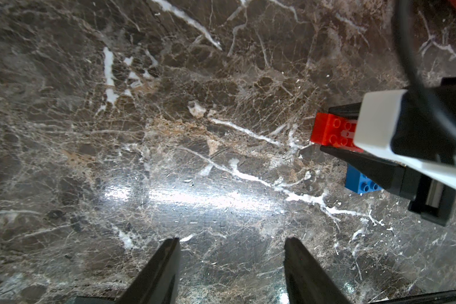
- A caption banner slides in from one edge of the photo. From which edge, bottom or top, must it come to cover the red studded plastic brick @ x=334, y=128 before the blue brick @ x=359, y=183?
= top
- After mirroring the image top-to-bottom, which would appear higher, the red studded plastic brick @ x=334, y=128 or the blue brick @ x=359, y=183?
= the blue brick
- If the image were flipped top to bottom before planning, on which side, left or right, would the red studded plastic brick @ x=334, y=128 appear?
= right
